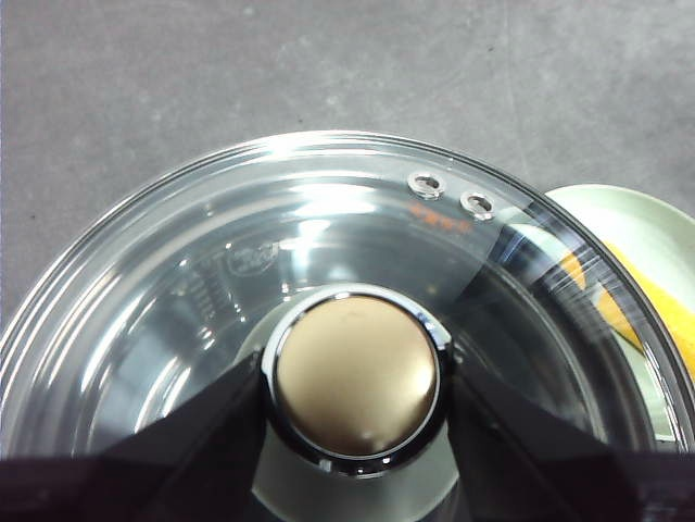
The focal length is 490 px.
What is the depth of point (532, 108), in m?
0.488
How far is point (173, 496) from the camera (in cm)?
7.3
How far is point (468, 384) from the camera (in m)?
0.105
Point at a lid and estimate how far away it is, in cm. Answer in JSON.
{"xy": [150, 307], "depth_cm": 18.4}
